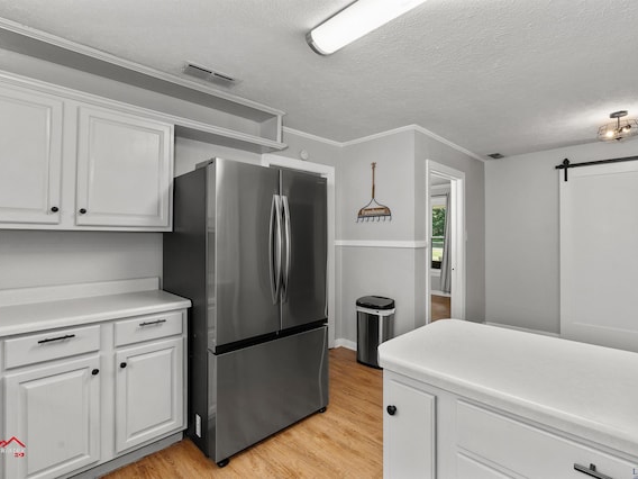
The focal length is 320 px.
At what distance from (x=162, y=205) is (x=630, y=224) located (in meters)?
4.82

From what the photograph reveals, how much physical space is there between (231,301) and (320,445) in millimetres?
1123

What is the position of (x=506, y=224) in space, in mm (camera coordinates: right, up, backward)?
(2699, 219, -4591)

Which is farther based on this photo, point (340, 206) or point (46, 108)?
point (340, 206)

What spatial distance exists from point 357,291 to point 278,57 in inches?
102

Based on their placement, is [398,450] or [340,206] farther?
[340,206]

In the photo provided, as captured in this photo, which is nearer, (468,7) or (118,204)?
(468,7)

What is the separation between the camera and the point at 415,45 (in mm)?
1892

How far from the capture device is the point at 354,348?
12.5 ft

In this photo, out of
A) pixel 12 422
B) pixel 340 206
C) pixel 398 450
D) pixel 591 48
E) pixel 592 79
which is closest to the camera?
pixel 398 450

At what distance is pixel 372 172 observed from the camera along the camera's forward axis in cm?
366

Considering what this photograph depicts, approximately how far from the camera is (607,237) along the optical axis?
12.3 feet

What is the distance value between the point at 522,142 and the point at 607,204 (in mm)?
1207

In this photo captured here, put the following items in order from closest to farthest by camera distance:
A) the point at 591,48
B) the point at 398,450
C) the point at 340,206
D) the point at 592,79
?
the point at 398,450, the point at 591,48, the point at 592,79, the point at 340,206

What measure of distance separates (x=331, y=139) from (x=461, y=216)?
195 centimetres

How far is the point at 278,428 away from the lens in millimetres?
2207

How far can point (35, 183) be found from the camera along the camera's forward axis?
1769 millimetres

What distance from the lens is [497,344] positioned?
52.5 inches

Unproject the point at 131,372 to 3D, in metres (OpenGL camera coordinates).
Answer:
(-1.08, -0.77, -1.88)

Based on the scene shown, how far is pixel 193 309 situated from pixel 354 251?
7.08ft

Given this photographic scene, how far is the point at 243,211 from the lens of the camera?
2.01 m

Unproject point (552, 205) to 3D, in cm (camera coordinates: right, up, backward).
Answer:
(307, 45, -417)

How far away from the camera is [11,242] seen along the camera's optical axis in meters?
1.94
